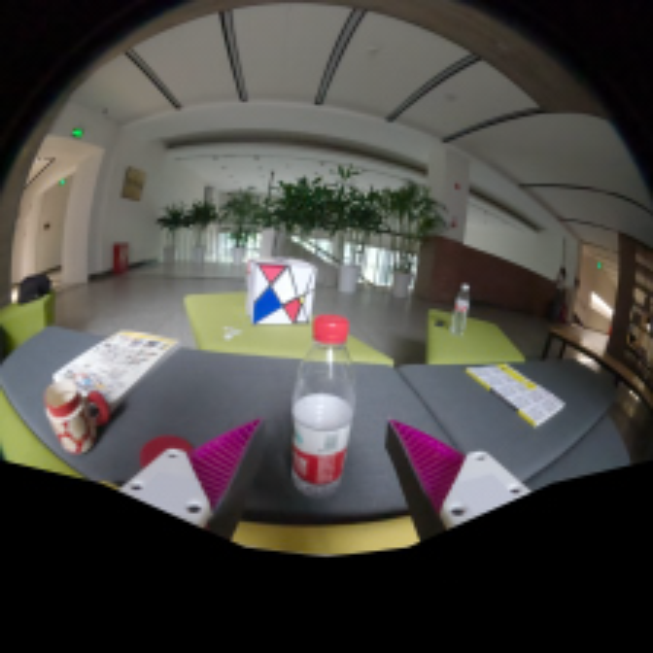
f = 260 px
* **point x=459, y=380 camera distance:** 637mm.
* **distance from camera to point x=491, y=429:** 420mm.
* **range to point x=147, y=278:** 3470mm.
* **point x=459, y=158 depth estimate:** 3493mm.
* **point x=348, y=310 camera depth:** 2954mm.
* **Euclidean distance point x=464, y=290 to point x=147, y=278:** 4452mm.
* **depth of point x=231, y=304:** 1057mm.
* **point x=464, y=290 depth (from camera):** 1024mm.
